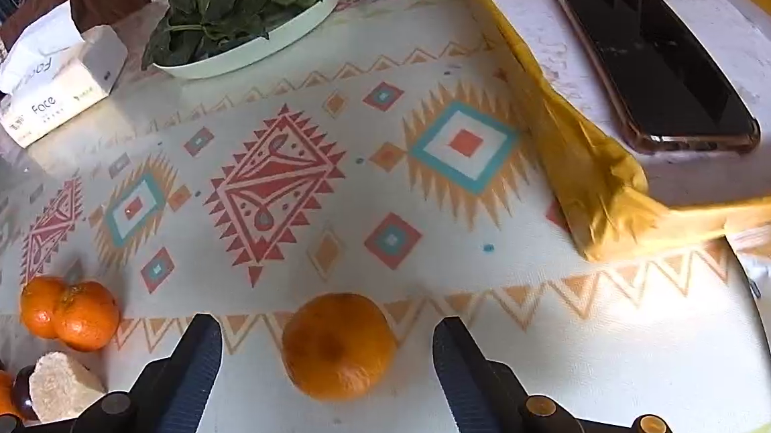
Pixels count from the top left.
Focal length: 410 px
Tearing strips off a print of this image starting at its bottom, which of the lone mandarin seen at (x=338, y=346) or the phone is torn away first?
A: the phone
B: the lone mandarin
Answer: B: the lone mandarin
Suppose the lone mandarin seen at (x=338, y=346) and the phone switched positions. On which side of the phone would the lone mandarin seen at (x=338, y=346) then be, right or left?
A: left
B: right
Answer: B: right
If a horizontal line sweeps up the photo from its bottom edge, which would it touch first, the lone mandarin seen at (x=338, y=346) or the phone?
A: the phone
B: the lone mandarin
Answer: B: the lone mandarin
If one sentence says the phone is not left of centre and another says the phone is not right of centre, which sentence is wrong, the first or the second?
A: the first
B: the second
Answer: B: the second
